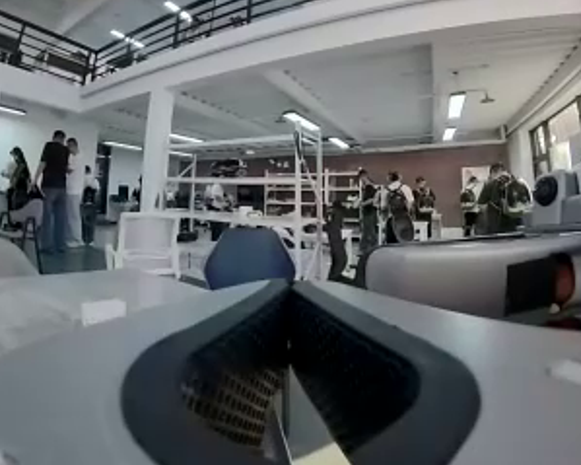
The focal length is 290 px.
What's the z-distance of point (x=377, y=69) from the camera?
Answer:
about 10.4 ft
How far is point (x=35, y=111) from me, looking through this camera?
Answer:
about 13.6 ft
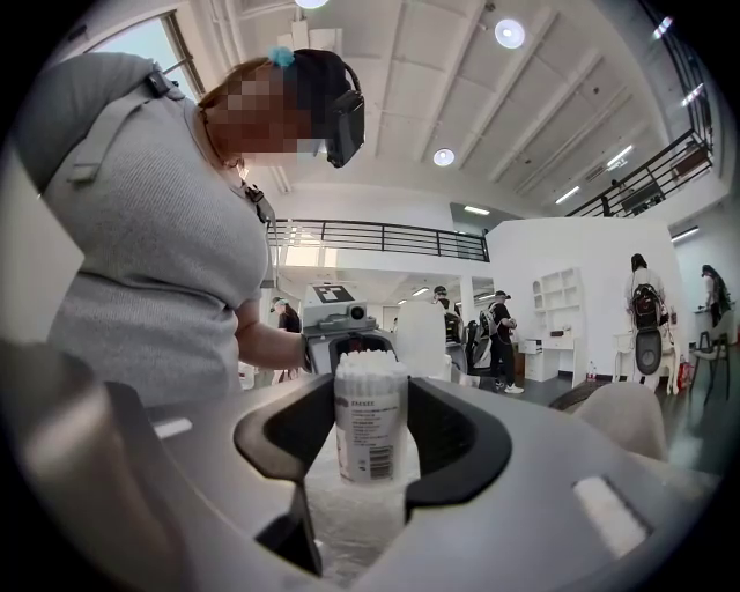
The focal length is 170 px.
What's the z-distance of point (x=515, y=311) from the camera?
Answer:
about 10.5 ft
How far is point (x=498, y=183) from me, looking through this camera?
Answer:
about 16.2 ft
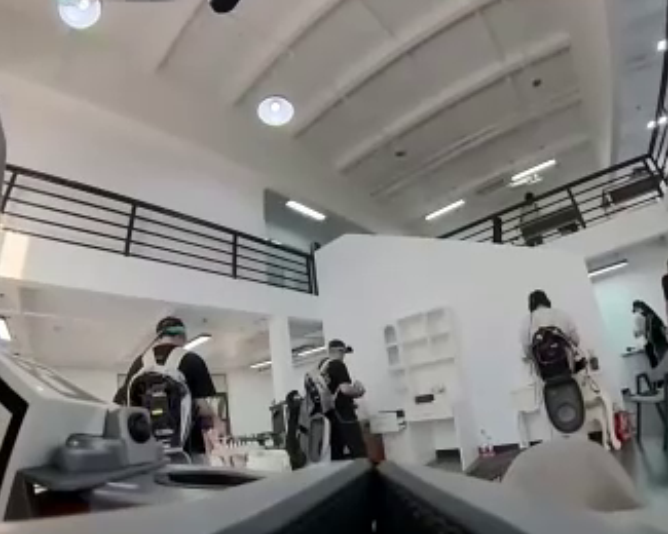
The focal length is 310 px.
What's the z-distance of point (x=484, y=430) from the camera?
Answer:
about 9.4 ft
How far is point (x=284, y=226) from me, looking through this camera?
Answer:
about 21.4 ft
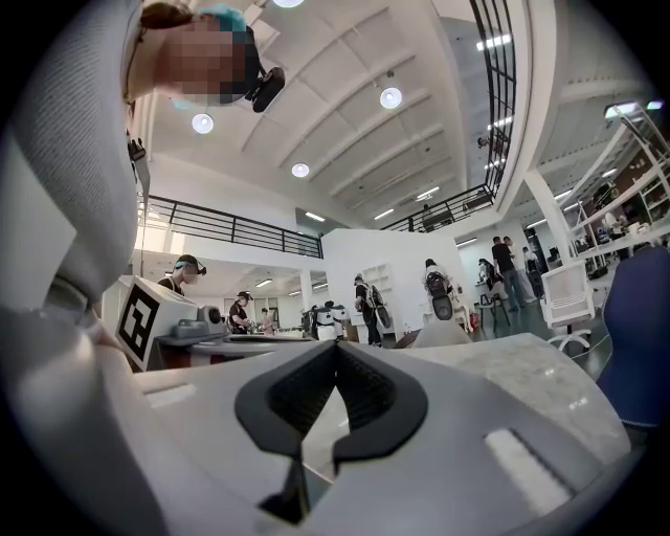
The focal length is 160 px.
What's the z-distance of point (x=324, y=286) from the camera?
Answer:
about 23.5 ft
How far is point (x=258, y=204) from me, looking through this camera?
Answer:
about 14.0 ft
